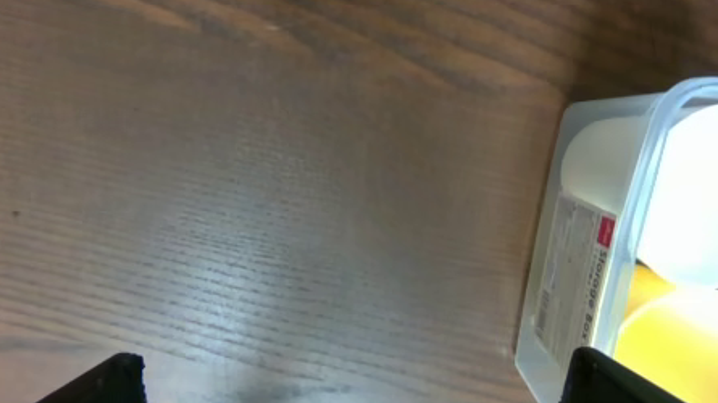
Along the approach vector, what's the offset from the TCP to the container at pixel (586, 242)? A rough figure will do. The container at pixel (586, 242): 13 cm.
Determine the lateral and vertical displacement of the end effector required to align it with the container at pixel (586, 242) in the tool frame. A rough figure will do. Shift 11 cm to the right and 5 cm down.
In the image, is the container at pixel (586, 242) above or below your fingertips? The container at pixel (586, 242) appears above the fingertips in the image.
